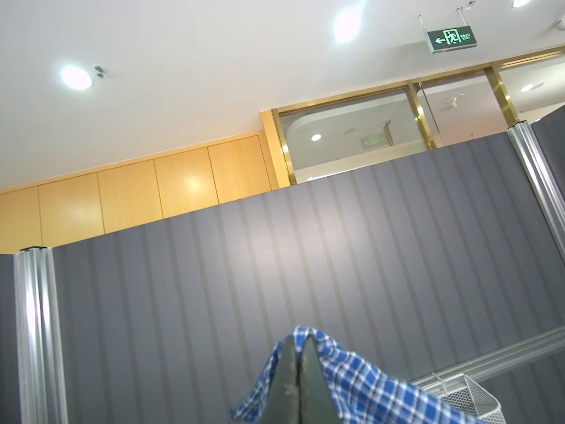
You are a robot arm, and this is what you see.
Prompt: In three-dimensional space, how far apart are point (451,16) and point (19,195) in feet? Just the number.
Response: 12.3

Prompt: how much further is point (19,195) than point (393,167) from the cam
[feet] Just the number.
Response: 5.3

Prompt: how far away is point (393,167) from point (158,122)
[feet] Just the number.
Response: 6.4

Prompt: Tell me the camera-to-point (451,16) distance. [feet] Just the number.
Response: 5.5

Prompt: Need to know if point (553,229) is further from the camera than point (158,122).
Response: no

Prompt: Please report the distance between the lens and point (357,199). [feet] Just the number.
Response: 1.9

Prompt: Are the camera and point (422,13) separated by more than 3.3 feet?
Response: yes

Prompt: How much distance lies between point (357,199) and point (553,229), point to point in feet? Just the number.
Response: 1.7

